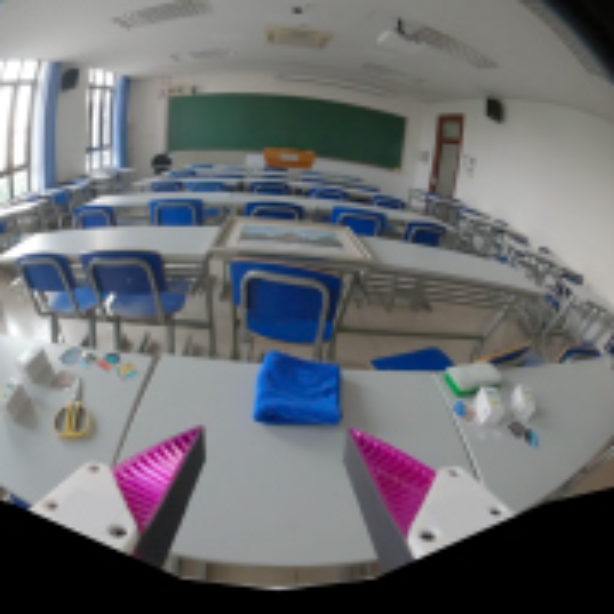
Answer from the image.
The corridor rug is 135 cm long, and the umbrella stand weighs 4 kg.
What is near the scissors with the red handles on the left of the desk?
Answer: The scissors' handles are yellow; small white boxes are near them.
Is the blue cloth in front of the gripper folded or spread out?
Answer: The blue cloth is folded.
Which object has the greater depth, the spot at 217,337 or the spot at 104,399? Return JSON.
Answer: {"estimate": "spot at 217,337"}
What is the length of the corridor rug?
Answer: The corridor rug is 135 cm long.
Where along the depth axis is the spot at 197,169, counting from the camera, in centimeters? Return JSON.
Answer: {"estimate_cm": 374}
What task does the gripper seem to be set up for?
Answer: Handling or folding a cloth
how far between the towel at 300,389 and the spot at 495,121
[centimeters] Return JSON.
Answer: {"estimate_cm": 562}
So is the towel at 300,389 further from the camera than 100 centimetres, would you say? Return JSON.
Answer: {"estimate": false}
